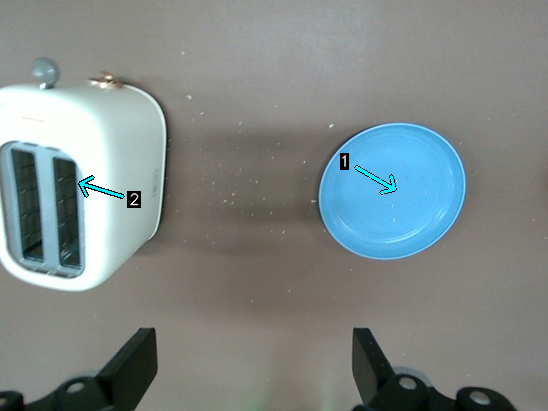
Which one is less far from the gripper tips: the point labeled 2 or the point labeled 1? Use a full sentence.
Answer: Weighing the point labeled 2 against the point labeled 1, the one closer to the hand is the point labeled 2.
